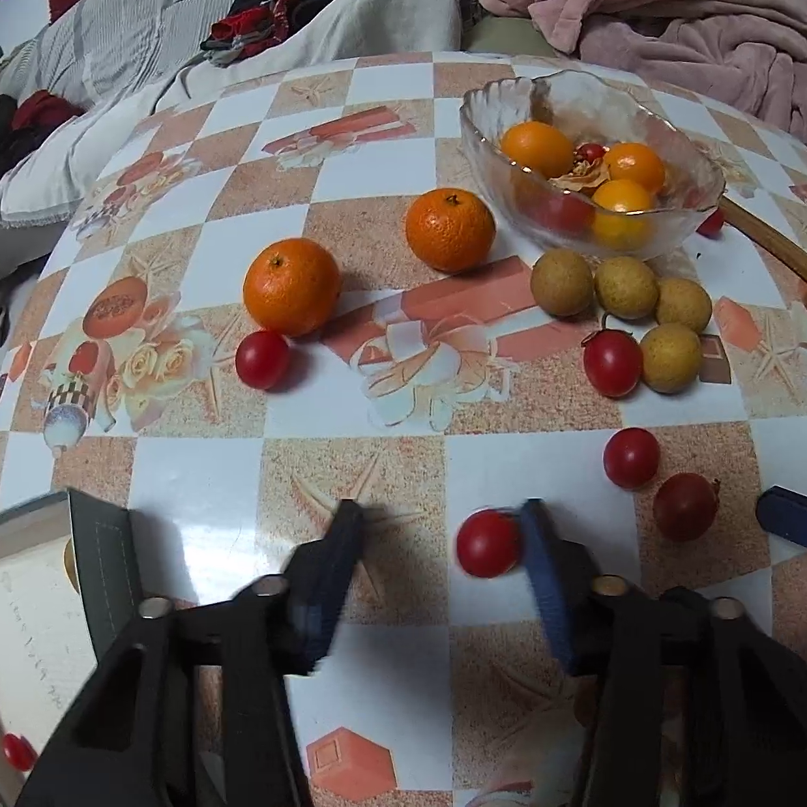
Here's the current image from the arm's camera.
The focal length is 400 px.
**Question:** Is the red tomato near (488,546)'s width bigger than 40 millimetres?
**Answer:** no

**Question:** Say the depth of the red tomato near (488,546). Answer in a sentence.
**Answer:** The red tomato near (488,546) appears at a camera distance of 108 millimetres.

